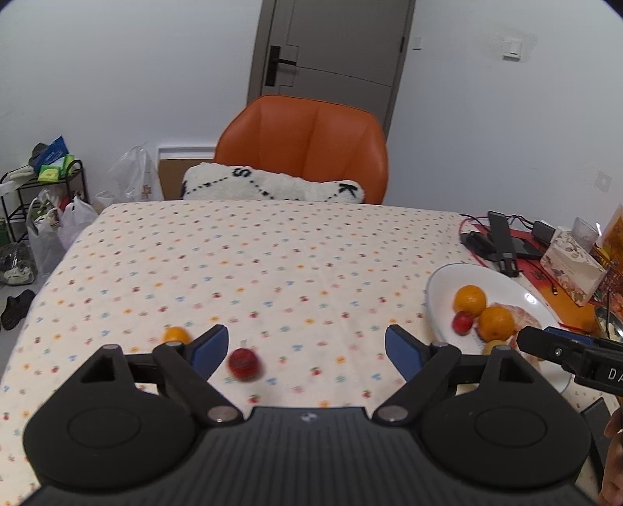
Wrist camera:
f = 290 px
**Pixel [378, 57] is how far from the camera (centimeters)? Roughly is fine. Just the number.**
137

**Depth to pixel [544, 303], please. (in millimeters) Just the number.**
348

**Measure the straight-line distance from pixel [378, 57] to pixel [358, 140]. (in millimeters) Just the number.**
1125

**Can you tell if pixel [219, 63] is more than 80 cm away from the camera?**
Yes.

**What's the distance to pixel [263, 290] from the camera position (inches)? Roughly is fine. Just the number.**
12

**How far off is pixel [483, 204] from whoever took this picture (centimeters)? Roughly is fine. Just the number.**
103

